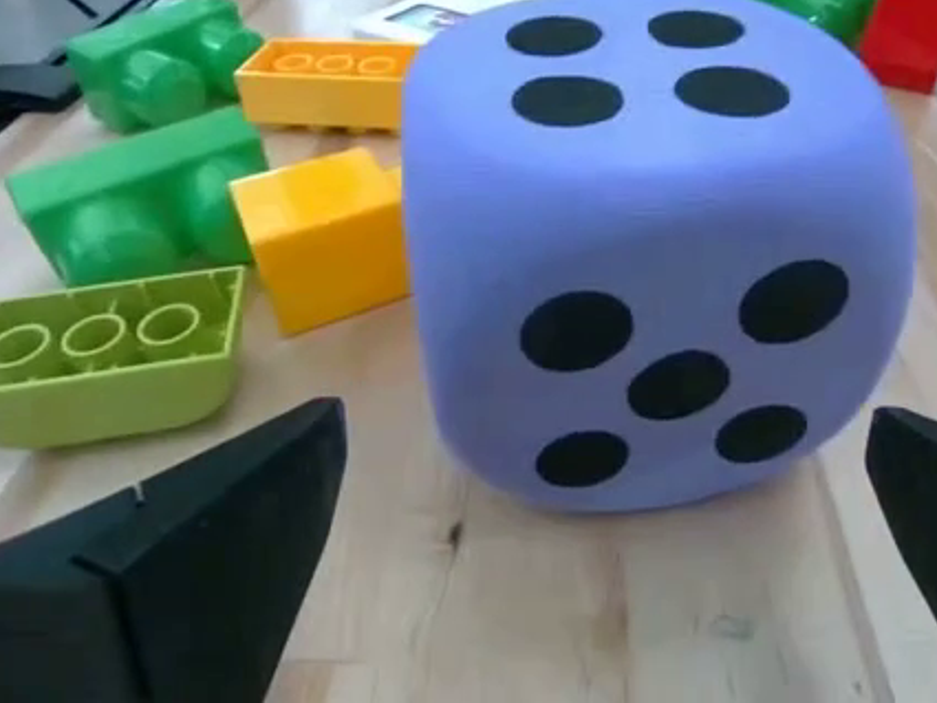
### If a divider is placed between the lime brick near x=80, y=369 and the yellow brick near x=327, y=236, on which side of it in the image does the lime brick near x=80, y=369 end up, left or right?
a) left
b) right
a

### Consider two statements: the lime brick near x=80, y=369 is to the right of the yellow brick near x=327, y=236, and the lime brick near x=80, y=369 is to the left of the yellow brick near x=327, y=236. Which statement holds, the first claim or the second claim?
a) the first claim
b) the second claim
b

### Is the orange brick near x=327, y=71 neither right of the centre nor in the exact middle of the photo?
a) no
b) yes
b

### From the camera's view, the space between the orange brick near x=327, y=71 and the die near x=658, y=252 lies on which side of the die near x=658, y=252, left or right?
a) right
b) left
b

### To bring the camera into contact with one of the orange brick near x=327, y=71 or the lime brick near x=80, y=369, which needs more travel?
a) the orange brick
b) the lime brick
a

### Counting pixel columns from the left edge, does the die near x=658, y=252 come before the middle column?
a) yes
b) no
b

